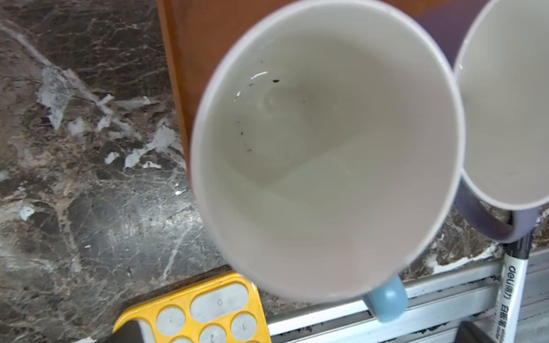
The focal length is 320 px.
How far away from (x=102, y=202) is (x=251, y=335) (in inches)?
4.58

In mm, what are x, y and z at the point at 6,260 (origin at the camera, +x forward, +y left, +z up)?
(184, 142, -44)

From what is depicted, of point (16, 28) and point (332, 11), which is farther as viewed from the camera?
point (16, 28)

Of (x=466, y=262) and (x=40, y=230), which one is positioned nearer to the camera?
(x=40, y=230)

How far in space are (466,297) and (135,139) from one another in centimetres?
26.9

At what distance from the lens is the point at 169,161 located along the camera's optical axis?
18.7 centimetres

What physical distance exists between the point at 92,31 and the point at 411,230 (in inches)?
6.72

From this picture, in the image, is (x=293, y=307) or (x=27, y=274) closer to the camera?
(x=27, y=274)

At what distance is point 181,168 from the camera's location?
189 mm

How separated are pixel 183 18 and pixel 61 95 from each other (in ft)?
0.233

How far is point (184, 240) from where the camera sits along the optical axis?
200mm

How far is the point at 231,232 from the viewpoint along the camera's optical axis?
0.312ft

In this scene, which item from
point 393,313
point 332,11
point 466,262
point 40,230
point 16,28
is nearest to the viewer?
point 332,11

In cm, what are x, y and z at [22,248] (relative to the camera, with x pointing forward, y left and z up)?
(18.4, 13.4, -3.8)

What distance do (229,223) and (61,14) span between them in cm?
14.0

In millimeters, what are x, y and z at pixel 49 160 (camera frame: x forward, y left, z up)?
(176, 116, 6)

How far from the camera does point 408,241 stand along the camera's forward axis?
0.105m

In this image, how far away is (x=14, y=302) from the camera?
0.624 ft

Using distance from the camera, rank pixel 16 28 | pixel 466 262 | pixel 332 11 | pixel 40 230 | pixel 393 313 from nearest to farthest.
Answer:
pixel 332 11
pixel 16 28
pixel 40 230
pixel 393 313
pixel 466 262

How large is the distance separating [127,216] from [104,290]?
0.045m

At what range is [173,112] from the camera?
0.181 m

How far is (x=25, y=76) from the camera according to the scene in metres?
0.164

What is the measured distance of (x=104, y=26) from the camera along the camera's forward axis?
0.165 meters
